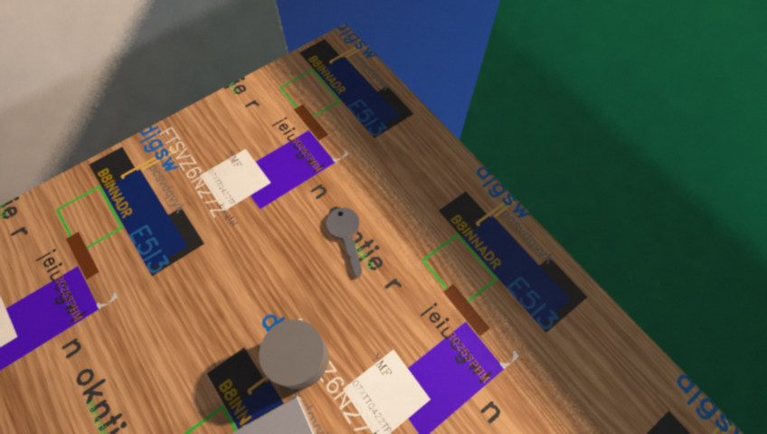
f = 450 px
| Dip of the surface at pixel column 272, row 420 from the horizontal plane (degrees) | 0 |
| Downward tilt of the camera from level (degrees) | 66 |
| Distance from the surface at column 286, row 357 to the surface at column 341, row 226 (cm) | 10.1 |
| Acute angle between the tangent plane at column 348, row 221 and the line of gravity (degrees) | 90 |
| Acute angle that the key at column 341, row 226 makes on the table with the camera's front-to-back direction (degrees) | 9 |
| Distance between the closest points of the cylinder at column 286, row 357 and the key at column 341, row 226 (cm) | 4.6 |
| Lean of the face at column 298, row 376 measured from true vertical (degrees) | 90 |
